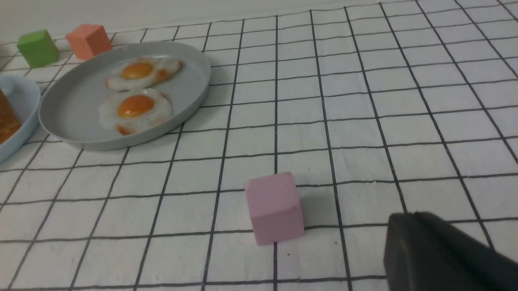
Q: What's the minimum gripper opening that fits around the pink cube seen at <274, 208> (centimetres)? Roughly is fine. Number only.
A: 3
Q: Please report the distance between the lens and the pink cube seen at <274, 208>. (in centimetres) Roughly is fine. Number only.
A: 24
